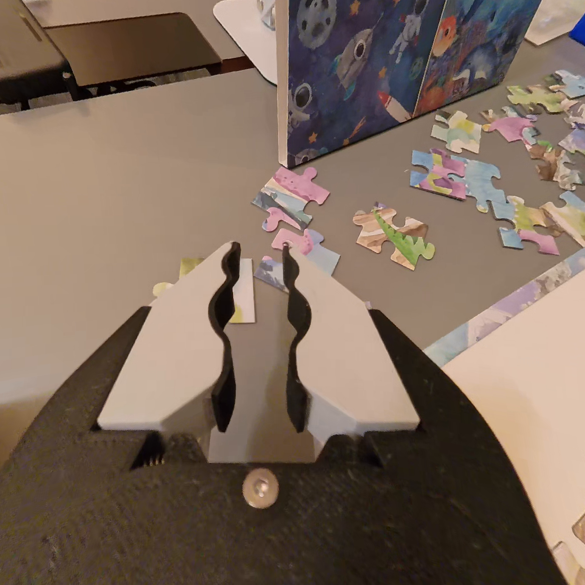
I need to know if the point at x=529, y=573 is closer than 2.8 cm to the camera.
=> No
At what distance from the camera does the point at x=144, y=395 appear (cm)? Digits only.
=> 6.7
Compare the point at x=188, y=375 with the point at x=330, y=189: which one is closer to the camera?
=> point at x=188, y=375
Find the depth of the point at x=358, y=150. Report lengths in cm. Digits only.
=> 27.0
